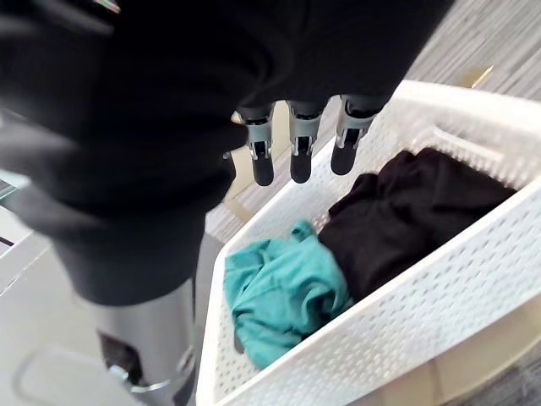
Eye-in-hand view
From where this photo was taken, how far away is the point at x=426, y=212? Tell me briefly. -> It's roughly 257 mm from the lens.
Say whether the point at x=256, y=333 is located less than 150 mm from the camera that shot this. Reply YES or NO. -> NO
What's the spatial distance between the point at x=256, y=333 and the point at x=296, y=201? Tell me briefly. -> Roughly 215 mm in a straight line.
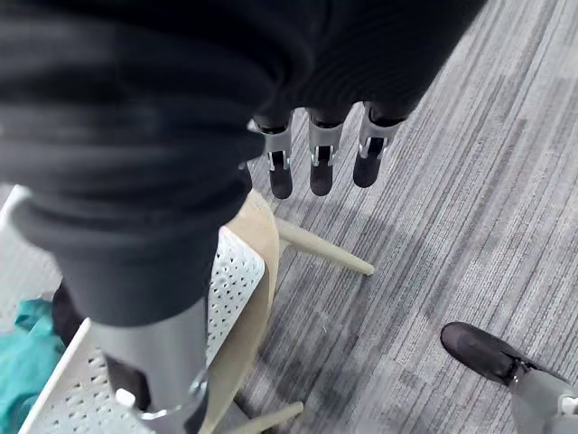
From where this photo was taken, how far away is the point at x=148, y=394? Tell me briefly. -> It's roughly 78 mm from the lens.
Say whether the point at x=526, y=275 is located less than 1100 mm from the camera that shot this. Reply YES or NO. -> YES
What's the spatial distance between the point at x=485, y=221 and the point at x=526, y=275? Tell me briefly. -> Roughly 121 mm in a straight line.
